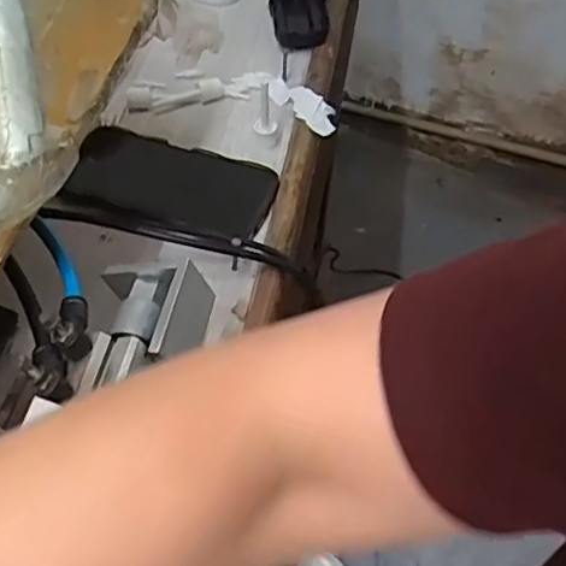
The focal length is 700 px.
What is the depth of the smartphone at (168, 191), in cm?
56.0
